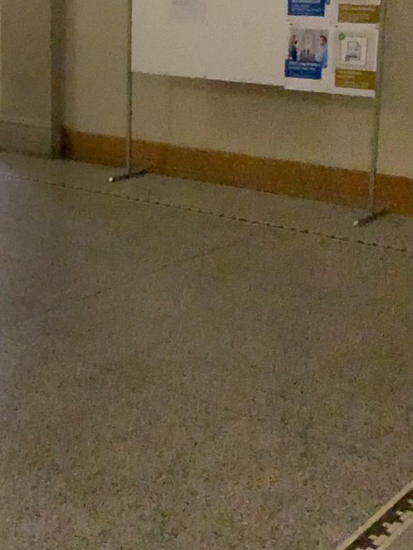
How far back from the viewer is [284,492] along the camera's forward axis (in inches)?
121

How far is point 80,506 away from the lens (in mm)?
2940

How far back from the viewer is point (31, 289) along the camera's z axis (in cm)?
467

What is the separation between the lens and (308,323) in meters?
4.41

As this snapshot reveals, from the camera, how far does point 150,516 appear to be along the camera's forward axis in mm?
2909

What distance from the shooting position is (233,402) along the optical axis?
364cm

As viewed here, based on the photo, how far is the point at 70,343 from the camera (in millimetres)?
4091

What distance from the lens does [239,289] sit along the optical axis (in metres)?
4.80

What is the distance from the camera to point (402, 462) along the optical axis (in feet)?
10.8
